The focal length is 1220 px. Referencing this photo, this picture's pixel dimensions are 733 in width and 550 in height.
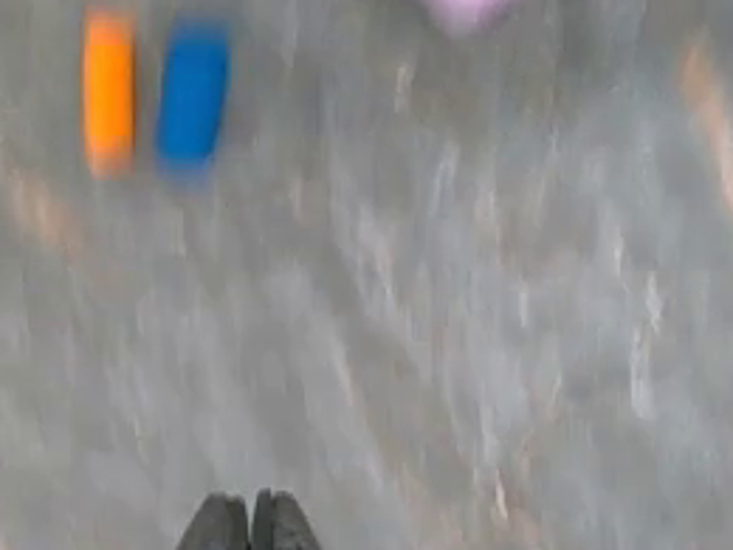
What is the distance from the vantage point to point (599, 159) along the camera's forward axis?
0.293 m

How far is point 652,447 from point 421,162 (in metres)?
0.096

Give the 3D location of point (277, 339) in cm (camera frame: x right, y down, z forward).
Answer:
(-2.5, 1.8, 32.8)

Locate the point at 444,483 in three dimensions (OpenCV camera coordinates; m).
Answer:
(0.021, 0.058, 0.338)

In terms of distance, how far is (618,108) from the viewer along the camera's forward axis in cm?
28.7

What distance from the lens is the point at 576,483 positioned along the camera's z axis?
0.330 meters

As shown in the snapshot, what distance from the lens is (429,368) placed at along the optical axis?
1.060 feet

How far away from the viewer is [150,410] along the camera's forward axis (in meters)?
0.345

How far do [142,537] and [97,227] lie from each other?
10.2 cm

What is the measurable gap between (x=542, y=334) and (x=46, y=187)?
0.444ft

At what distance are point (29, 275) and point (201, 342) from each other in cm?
5.2

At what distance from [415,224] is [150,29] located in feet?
0.264

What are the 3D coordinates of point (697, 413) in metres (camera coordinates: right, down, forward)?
(0.083, 0.036, 0.315)

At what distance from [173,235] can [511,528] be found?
0.123 m

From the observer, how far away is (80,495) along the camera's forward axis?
363mm

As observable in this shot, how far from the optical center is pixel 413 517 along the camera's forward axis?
0.344 metres

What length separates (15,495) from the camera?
0.368 metres

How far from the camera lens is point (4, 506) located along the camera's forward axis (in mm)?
371
